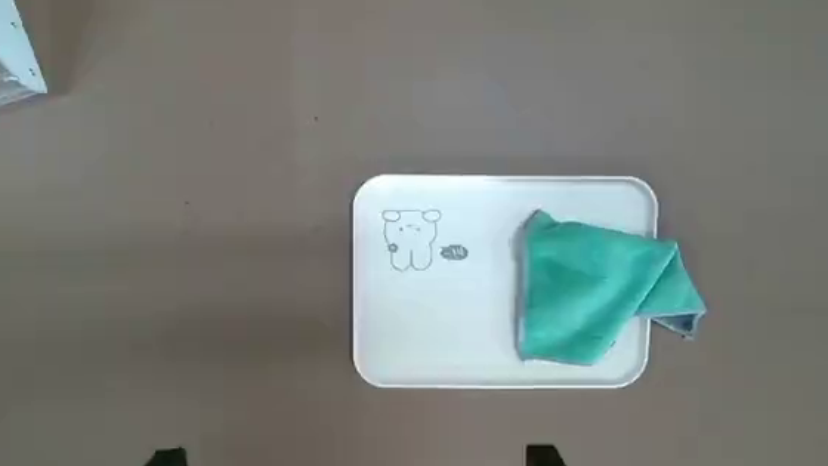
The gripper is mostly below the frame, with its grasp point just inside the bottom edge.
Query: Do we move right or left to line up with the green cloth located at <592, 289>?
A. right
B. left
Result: A
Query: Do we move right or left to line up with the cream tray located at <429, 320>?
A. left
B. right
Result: B
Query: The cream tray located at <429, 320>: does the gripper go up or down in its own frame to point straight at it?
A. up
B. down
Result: B
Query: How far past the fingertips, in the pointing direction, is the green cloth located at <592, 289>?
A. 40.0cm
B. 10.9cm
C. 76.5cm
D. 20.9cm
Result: A
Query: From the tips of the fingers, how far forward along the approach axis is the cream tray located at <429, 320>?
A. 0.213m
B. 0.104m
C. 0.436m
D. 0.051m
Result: C
